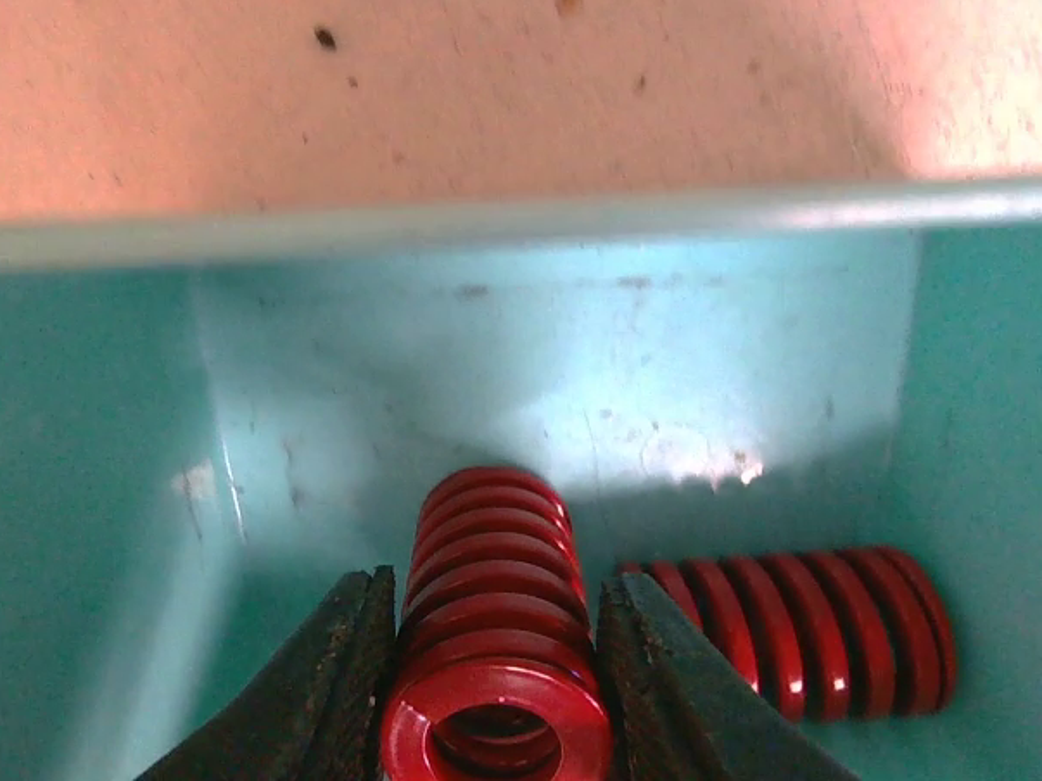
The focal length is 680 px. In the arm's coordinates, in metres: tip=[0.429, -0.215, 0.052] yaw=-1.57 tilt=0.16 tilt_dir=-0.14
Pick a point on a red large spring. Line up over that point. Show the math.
Red large spring: at (493, 634)
Going straight down, the gripper lands at: (505, 611)
Offset right in the image ≈ -0.002 m
Offset up in the image ≈ 0.004 m
Image right, in the arm's axes = (cos(yaw), sin(yaw)) = (cos(-1.57), sin(-1.57)) = (0.001, -1.000)
Image up, in the arm's axes = (-sin(yaw), cos(yaw)) = (1.000, 0.001)
Move = offset right × image right + offset up × image up = -0.002 × (0.001, -1.000) + 0.004 × (1.000, 0.001) = (0.004, 0.002) m
Goal = tip + move = (0.429, -0.215) + (0.004, 0.002) = (0.433, -0.213) m
Length of the move = √(0.004² + 0.002²) = 0.004 m
Lined up already (within 0.02 m)? 0.004 < 0.02, so yes
